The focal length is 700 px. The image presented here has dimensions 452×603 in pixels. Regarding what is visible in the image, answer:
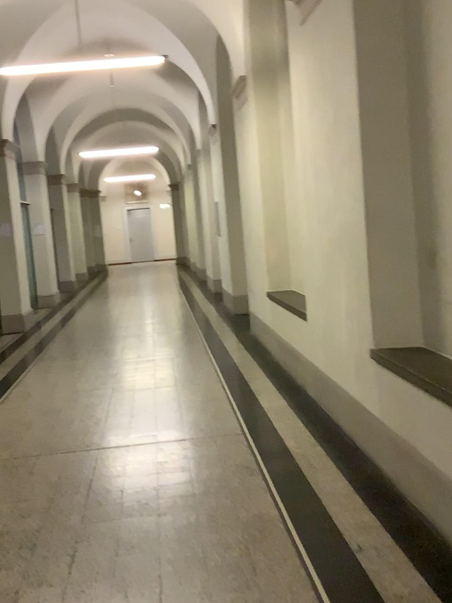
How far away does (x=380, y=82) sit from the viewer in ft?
12.4

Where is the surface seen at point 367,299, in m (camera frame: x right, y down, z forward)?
(0.79, -0.01, 3.98)

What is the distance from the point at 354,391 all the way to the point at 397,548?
143 cm

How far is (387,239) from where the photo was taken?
389 cm

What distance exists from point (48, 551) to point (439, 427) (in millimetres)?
1874

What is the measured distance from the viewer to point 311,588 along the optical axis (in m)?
2.84

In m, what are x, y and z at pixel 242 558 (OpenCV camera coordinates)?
(0.07, 1.12, 3.12)

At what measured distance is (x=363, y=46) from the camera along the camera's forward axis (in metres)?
3.76

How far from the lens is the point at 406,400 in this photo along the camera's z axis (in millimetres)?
3543

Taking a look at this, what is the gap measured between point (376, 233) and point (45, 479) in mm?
2433

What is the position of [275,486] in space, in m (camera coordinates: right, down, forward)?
(0.27, 1.02, 3.91)

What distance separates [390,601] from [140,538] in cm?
122

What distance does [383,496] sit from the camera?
3706 millimetres

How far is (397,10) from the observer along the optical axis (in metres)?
3.68

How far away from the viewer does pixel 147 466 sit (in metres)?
4.33

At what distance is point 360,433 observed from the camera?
4.43m
